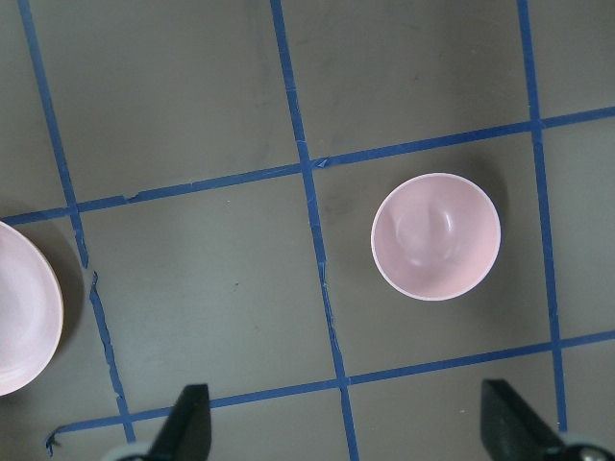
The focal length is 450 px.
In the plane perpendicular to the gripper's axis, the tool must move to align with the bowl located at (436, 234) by 4.6 inches right and 0.9 inches up.
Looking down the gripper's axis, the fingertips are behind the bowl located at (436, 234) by 12.0 inches.
